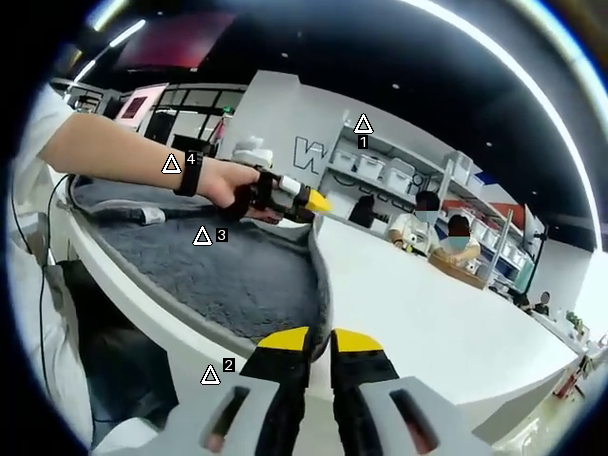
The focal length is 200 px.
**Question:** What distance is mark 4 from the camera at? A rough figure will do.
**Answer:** The camera is 193 mm from mark 4.

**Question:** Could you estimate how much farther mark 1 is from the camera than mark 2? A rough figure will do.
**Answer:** 2542 mm farther.

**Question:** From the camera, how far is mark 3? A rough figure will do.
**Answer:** Depth: 227 mm.

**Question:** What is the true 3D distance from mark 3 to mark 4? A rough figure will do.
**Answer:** approx 104 mm

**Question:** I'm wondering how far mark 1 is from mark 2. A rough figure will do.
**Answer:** Best guess: 3224 mm.

